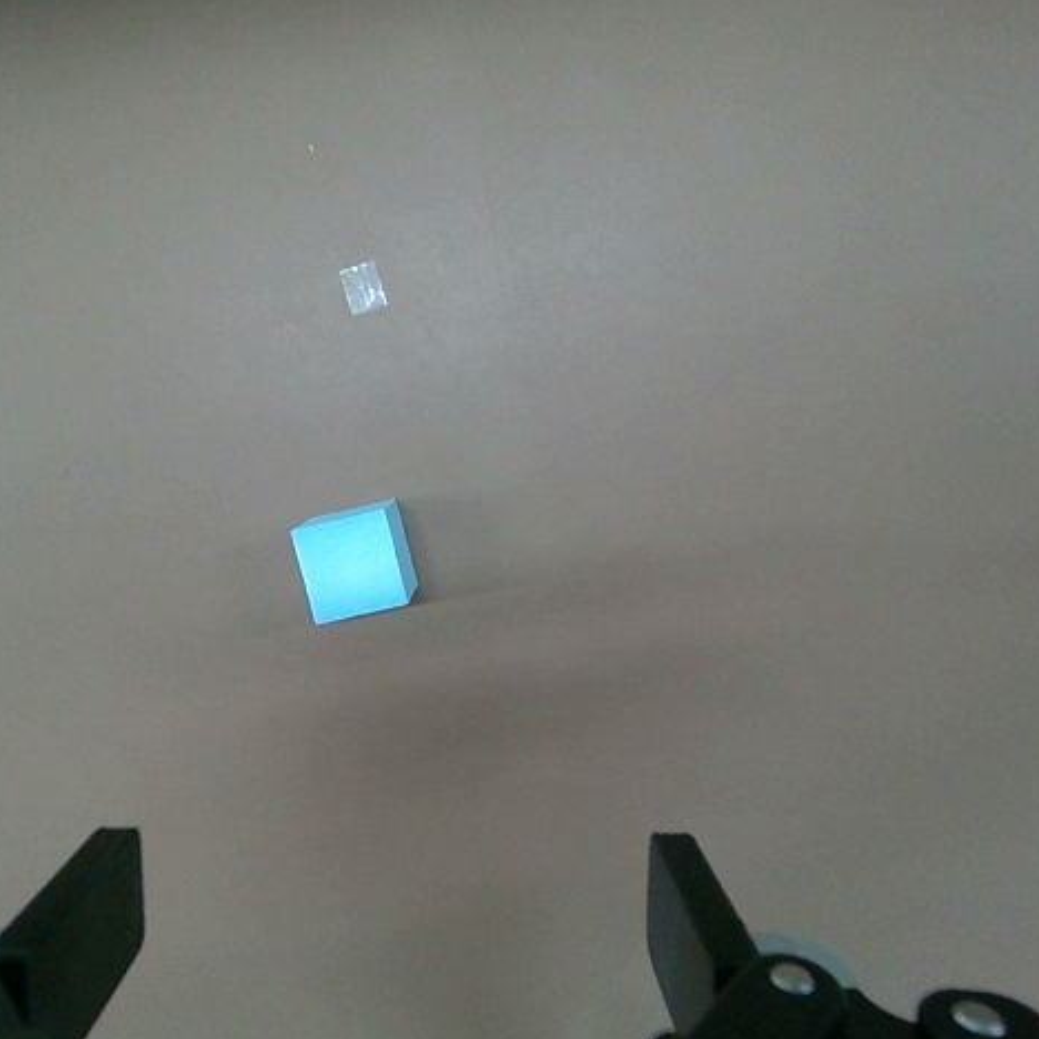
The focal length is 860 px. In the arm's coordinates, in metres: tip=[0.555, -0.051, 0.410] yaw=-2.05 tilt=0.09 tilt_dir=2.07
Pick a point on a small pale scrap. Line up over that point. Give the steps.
Small pale scrap: at (367, 289)
Where the gripper would land: (469, 517)
Error right in the picture: about -0.064 m
Error up in the picture: about 0.148 m
Picture right, in the arm's axes = (cos(yaw), sin(yaw)) = (cos(-2.05), sin(-2.05)) = (-0.461, -0.887)
Picture up, in the arm's axes = (-sin(yaw), cos(yaw)) = (0.887, -0.461)
Move = error right * picture right + error up * picture up = -0.064 * (-0.461, -0.887) + 0.148 * (0.887, -0.461) = (0.161, -0.011) m
New position = tip + move = (0.555, -0.051) + (0.161, -0.011) = (0.716, -0.062) m
Length of the move = sqrt(0.161^2 + (-0.011)^2) = 0.161 m
Already lined up (within 0.02 m)? 0.161 >= 0.02, so no
